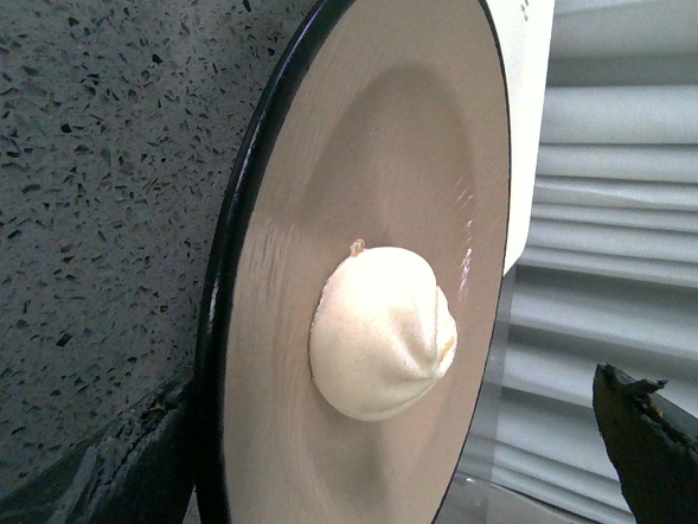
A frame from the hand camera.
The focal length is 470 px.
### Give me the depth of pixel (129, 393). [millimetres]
120 millimetres, roughly.

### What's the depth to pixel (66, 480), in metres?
About 0.064 metres from the camera.

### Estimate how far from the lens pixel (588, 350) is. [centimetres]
The camera is 59.8 centimetres from pixel (588, 350).

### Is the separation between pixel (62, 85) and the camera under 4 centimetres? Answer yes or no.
No.

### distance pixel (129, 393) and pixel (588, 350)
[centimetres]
I get 60.6 centimetres.

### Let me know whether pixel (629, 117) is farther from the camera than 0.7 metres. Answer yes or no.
No.

